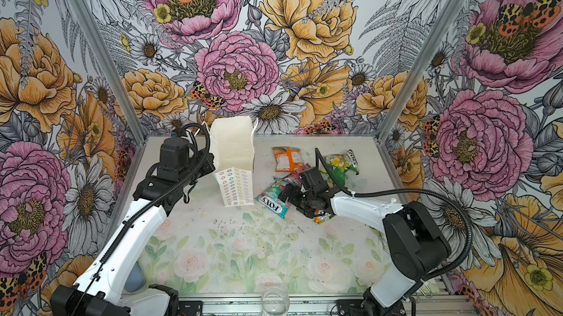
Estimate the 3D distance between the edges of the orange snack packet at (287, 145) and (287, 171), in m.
0.13
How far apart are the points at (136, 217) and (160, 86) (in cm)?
73.6
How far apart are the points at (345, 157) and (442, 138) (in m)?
0.34
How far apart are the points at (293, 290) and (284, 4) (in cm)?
93.5
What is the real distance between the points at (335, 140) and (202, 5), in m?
0.82
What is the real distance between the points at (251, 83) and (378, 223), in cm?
73.8
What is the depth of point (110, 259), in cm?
42.8
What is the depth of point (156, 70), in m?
1.01
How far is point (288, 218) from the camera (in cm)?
96.3
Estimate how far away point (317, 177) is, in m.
0.75
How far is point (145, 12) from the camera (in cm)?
84.8
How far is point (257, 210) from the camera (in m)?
0.98
